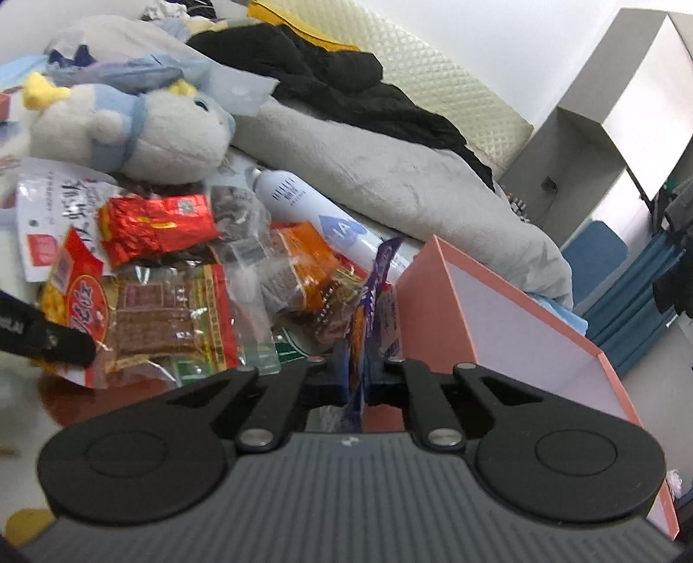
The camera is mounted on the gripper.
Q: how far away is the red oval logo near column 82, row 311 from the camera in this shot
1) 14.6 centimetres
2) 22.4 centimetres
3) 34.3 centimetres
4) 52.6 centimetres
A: 1
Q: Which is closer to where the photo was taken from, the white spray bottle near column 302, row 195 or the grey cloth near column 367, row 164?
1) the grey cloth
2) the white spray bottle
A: 2
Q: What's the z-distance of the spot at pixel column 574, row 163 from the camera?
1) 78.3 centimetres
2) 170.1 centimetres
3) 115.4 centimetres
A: 2
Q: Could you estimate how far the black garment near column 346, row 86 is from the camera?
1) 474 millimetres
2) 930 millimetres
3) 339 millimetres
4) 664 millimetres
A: 4
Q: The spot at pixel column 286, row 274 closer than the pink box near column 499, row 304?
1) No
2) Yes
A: 2
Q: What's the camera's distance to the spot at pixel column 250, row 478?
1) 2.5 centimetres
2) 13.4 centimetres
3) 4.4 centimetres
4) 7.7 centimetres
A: 3
